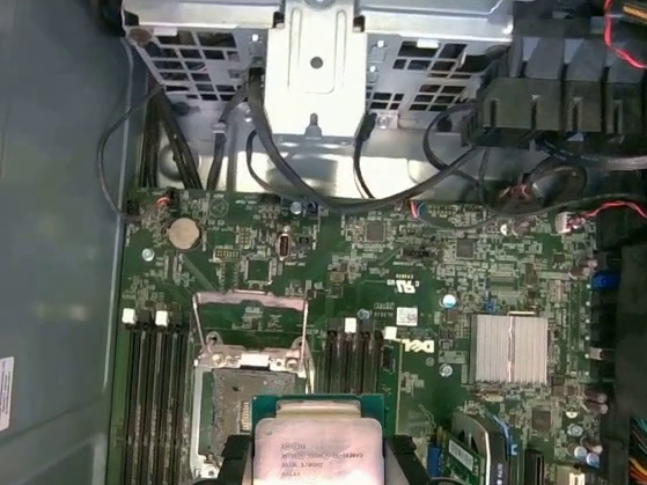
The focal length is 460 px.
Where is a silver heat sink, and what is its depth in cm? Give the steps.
Location: (514, 346)
Endpoints: (471, 348), (548, 350)
Span in the image = sqrt((548 - 471)^2 + (350 - 348)^2) = 77 px
True span: about 4.6 cm
Distance from the camera = focal length * true span / span in the image = 460 * 4.6 / 77 = 27.5 cm
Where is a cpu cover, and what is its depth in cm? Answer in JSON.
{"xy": [254, 301], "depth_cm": 29.4}
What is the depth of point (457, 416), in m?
0.260
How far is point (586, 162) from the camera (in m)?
0.220
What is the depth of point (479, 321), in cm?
28.2
